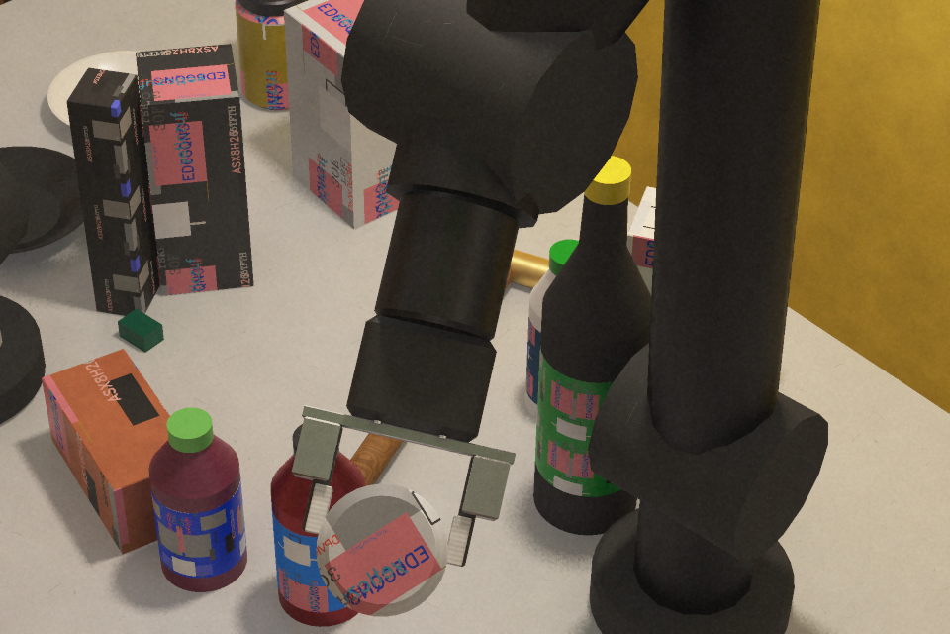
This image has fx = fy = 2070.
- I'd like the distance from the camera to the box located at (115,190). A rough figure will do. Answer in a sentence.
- The distance from the camera to the box located at (115,190) comes out to 157 cm.
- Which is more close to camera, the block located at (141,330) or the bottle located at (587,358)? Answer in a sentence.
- In the depth comparison of the block located at (141,330) and the bottle located at (587,358), the closer one is the bottle.
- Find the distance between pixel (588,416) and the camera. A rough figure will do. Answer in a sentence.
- The estimated depth of pixel (588,416) from the camera is 141 cm.
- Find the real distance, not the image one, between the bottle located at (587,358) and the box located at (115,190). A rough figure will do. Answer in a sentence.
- Taking depth into account, the bottle located at (587,358) and the box located at (115,190) are 42 cm apart.
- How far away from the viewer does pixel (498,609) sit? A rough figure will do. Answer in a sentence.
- Looking through the camera, pixel (498,609) is about 143 cm away.
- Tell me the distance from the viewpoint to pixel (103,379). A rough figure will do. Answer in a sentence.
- The distance from the camera to pixel (103,379) is 151 cm.
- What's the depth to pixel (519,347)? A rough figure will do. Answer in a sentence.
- The range from the camera to pixel (519,347) is 164 cm.
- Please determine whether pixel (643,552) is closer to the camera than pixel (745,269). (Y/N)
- N
